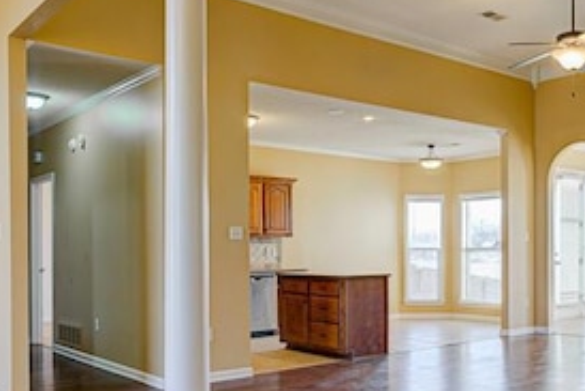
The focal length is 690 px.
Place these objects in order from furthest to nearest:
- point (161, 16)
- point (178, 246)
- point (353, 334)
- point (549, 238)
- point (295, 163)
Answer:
point (295, 163) → point (549, 238) → point (353, 334) → point (161, 16) → point (178, 246)

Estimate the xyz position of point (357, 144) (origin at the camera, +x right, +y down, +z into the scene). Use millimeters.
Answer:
(1026, -761, 10509)

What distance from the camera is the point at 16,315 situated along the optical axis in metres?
4.87

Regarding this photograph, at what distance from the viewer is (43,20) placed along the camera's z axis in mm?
4579

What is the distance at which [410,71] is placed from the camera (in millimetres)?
7262

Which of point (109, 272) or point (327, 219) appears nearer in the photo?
point (109, 272)

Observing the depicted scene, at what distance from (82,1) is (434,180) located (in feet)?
25.4

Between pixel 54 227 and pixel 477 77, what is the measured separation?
5.12m

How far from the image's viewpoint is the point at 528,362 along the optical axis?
6329 millimetres

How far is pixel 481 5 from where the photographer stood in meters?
6.23

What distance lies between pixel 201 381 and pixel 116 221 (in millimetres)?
3973

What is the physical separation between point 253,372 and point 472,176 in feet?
21.4

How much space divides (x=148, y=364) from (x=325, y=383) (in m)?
1.49

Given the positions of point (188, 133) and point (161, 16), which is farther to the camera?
point (161, 16)

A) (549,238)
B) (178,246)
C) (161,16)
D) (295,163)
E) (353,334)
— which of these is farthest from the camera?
(295,163)

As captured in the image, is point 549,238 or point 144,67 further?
point 549,238

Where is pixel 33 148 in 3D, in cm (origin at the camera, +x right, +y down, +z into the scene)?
(-309, -53, 889)

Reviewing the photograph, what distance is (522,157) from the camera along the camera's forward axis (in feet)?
27.5

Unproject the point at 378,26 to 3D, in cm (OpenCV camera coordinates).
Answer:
(88, -165, 688)

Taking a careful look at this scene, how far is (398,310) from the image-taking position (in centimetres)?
1169

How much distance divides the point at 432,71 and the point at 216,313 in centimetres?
360

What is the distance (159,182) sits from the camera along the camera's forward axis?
18.8 ft

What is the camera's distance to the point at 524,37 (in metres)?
7.06
